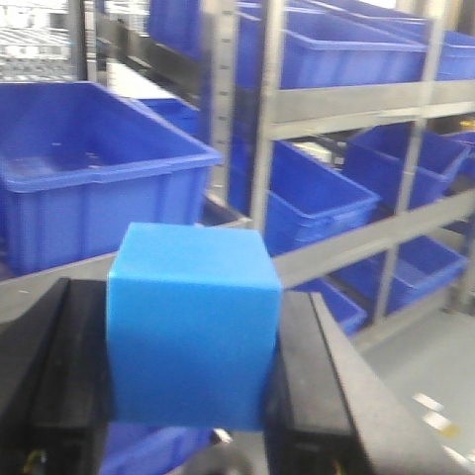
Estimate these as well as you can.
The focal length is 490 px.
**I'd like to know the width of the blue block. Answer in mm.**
about 32 mm

